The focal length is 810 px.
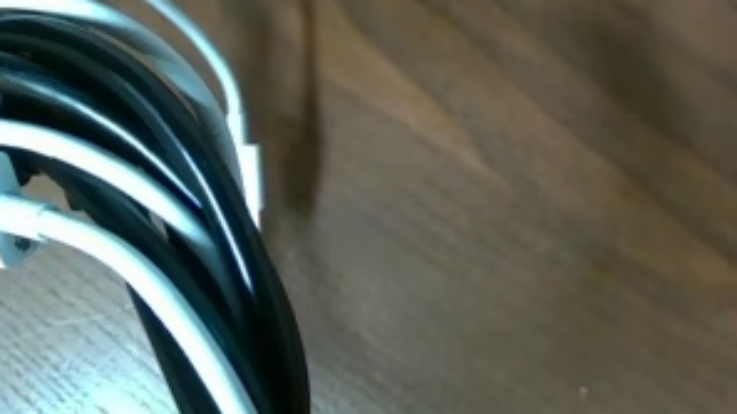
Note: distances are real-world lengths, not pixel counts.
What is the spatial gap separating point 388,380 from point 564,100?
0.087 m

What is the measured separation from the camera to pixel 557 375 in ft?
0.704

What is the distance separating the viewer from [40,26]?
0.309 feet

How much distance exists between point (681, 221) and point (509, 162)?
44 mm

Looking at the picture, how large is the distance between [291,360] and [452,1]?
15.5 cm

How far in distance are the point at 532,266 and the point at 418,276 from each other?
0.029 m

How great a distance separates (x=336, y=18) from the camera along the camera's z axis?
229 mm

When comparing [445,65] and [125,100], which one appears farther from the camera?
[445,65]

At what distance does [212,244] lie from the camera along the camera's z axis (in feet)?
0.296

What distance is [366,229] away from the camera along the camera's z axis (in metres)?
0.223

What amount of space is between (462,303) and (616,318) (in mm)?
38

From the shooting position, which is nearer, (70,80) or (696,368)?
(70,80)

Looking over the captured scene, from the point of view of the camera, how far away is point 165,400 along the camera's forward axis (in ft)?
0.733

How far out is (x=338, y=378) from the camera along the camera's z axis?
0.720 feet

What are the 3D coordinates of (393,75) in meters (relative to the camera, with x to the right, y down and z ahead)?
(0.006, -0.036, 0.226)

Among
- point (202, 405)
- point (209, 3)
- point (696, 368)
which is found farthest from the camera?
point (209, 3)

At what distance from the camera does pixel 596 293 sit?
0.707ft

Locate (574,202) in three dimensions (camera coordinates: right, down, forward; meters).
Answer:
(0.052, -0.001, 0.218)

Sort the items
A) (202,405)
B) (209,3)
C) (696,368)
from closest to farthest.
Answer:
(202,405) → (696,368) → (209,3)

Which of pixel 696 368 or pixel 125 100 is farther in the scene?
pixel 696 368

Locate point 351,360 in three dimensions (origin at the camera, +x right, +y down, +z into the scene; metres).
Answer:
(-0.005, 0.042, 0.220)

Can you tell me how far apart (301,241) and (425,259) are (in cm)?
3.4

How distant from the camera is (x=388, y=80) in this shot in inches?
8.89
